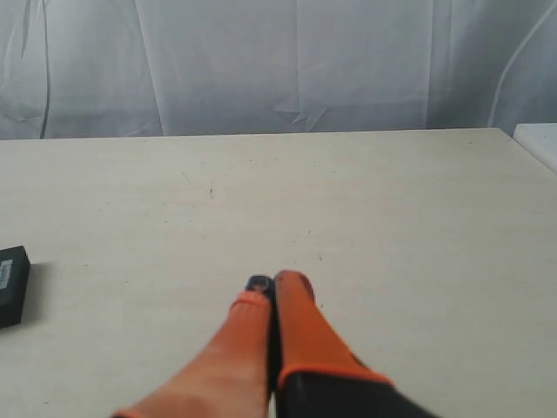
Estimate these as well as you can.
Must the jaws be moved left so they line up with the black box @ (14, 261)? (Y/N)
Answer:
Y
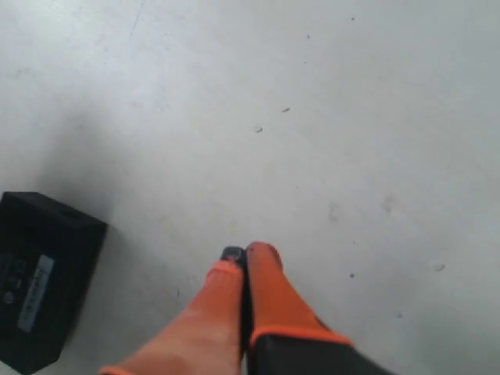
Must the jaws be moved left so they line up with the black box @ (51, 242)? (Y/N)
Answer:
Y
